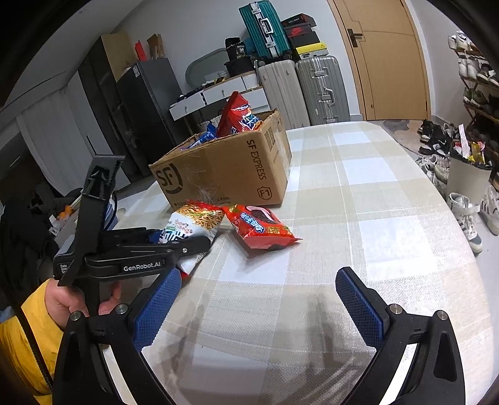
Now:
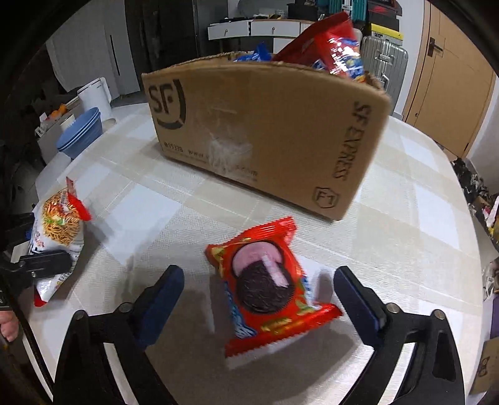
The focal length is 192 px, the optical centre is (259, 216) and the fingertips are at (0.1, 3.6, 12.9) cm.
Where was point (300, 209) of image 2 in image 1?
[260, 206]
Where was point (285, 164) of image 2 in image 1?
[237, 185]
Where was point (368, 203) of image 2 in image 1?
[305, 188]
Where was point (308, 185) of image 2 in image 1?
[253, 190]
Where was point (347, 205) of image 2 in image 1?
[277, 191]
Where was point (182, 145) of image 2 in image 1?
[185, 201]
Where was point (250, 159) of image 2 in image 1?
[222, 192]
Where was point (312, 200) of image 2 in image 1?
[260, 198]
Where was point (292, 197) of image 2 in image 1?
[251, 202]
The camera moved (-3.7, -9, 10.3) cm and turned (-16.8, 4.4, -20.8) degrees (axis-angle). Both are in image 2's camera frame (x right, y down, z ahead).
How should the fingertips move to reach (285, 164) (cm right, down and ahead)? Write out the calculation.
Same point in image 1: (237, 185)
Lens distortion: small
Without the rotation = (237, 185) rotated by (16.8, -4.4, 20.8) degrees = (244, 113)
Parallax in y = 113 - 164 = -51 px
Pixels from centre = 113 - 216 = -103 px
Depth = (focal length · move down - pixels from centre · move ahead) / parallax = (192 · (-9) - (-103) · 10.3) / (-51) = (-1728 - (-1060.9)) / (-51) = -667.1 / (-51) = 13.1 cm
Right of the camera ≈ 1.9 cm
Down from the camera ≈ -3.7 cm
From the fingertips = (right, down, depth) - fingertips = (1.9, -3.7, 13.1) - (0.1, 3.6, 12.9) = (1.8, -7.3, 0.2) cm
Between the fingers? no
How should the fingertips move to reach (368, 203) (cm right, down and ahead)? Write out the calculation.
Same point in image 1: (305, 188)
Lens distortion: too large to triangulate
Estimated depth ≈ 17.7 cm
Right of the camera ≈ 11.4 cm
Down from the camera ≈ -1.4 cm
From the fingertips = (right, down, depth) - fingertips = (11.4, -1.4, 17.7) - (0.1, 3.6, 12.9) = (11.3, -5.0, 4.8) cm
Between the fingers? no
